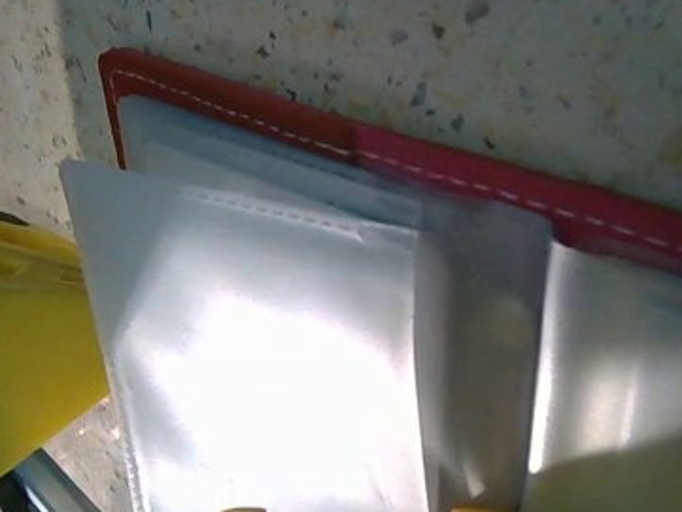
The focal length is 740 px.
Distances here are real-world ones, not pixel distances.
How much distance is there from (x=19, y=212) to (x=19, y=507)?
191 millimetres

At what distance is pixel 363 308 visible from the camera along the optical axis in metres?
0.088

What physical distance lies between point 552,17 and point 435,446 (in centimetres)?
5.0

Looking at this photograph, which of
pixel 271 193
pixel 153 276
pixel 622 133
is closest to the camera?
pixel 622 133

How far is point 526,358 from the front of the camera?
74 mm

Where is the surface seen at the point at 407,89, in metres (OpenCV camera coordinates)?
(0.007, -0.018, 0.080)

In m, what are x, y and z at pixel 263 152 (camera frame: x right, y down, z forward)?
(-0.010, -0.013, 0.094)

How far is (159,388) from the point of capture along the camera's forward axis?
0.129 meters

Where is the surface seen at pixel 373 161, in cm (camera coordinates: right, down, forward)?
(0.4, -1.1, 8.5)

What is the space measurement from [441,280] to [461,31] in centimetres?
2.5

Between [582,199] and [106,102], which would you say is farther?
[106,102]

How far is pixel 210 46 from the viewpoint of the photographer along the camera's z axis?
0.339ft

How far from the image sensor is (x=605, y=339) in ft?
0.221

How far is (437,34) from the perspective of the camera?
0.075 meters

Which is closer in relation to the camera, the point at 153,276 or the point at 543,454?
the point at 543,454

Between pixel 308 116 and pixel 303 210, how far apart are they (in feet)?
0.039

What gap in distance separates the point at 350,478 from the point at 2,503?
274 mm

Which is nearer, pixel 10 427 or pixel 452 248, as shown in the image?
pixel 452 248

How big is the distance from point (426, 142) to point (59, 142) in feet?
0.327

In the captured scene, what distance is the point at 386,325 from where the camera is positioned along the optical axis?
8.7 cm

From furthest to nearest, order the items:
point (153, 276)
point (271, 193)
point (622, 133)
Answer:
point (153, 276)
point (271, 193)
point (622, 133)

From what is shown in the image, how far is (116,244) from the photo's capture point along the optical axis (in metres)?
0.119

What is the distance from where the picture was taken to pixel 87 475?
0.233 meters
